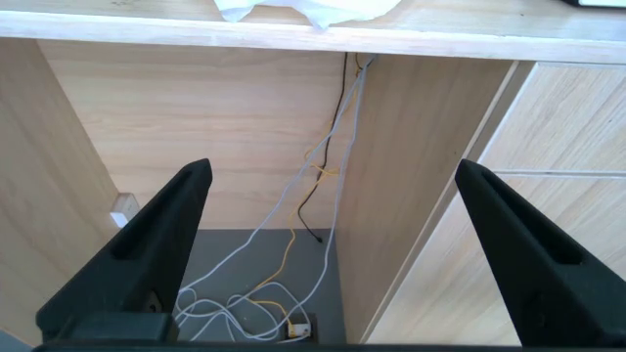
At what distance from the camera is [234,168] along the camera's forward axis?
992mm

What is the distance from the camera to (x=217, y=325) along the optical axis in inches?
39.58

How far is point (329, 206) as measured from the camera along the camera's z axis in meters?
1.120

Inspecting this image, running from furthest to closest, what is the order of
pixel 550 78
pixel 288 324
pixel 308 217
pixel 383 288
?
pixel 308 217 → pixel 288 324 → pixel 383 288 → pixel 550 78

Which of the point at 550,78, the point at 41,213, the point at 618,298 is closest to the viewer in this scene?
the point at 618,298

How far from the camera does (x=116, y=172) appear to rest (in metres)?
0.989

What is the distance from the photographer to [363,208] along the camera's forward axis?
79.2 cm

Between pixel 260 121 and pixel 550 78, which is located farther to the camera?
pixel 260 121

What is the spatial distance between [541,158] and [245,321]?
3.001ft

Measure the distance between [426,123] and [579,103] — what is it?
0.170 metres

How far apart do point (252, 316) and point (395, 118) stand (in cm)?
77.5

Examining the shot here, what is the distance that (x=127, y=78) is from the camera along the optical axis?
76.8 centimetres

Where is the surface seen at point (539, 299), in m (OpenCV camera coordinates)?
(0.061, 0.030, 0.084)

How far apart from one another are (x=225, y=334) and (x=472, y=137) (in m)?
0.934

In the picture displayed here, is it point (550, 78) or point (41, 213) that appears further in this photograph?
point (41, 213)

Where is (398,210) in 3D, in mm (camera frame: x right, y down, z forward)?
(156, 45, 556)

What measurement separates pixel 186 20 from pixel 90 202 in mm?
846

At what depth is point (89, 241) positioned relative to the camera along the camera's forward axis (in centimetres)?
89.4

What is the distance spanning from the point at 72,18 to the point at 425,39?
0.273 meters

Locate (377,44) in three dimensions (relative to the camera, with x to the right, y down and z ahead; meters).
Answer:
(0.055, -0.112, 0.254)

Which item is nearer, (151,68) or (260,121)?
(151,68)

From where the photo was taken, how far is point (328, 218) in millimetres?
1167

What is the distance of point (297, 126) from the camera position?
88.1cm
